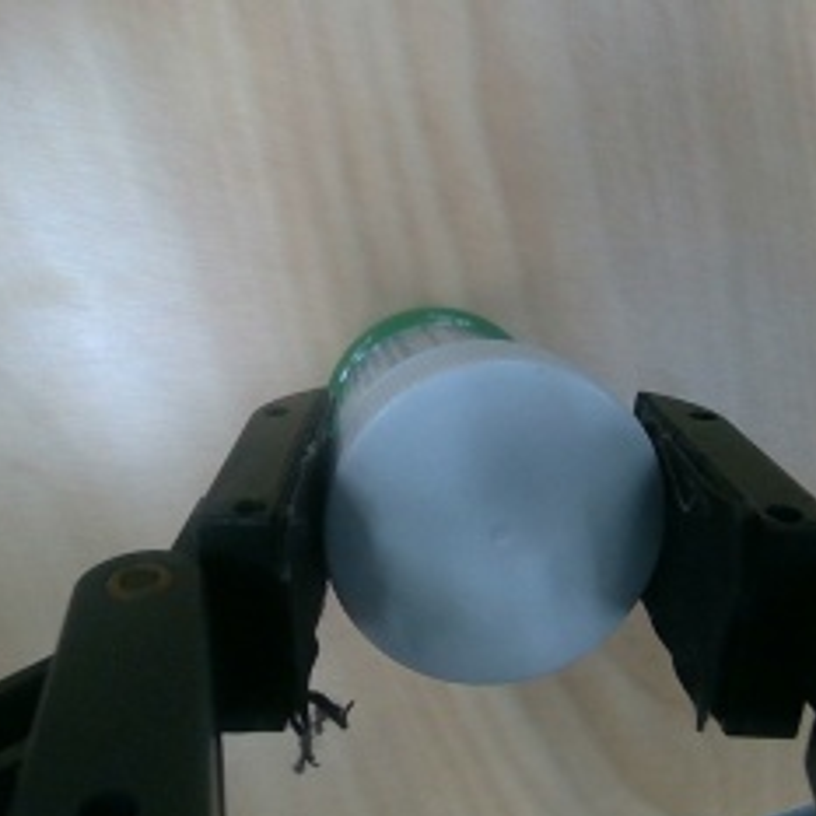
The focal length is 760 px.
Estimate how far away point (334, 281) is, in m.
0.151
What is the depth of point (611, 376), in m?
0.162
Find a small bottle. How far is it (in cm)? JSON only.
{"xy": [488, 509], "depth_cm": 8.7}
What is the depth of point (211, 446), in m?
0.158
